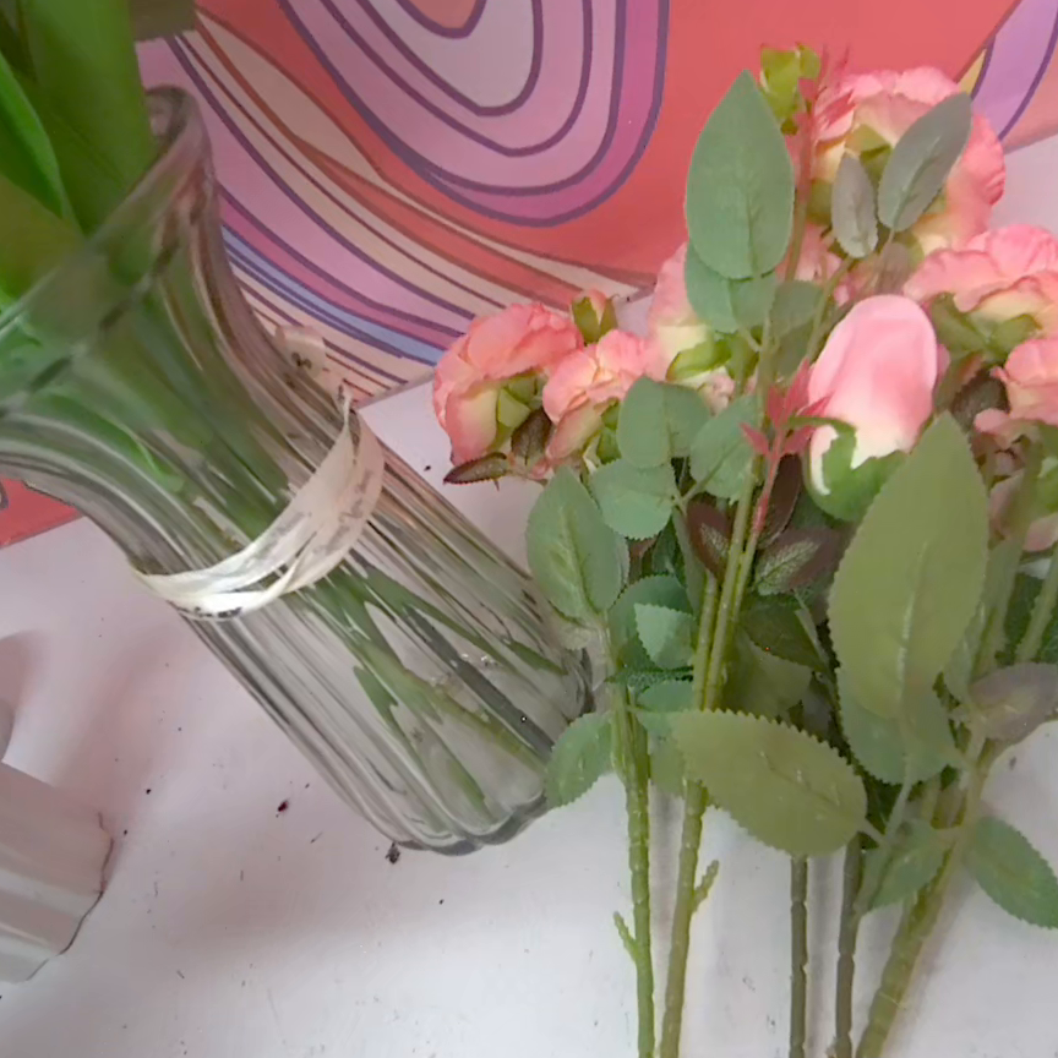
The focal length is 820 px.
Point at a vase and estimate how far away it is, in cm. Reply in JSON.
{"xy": [127, 392], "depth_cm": 16.9}
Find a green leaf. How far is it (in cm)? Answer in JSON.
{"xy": [780, 780], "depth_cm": 22.7}
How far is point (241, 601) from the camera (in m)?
0.208
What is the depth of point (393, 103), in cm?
41.9
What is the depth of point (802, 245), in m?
0.278
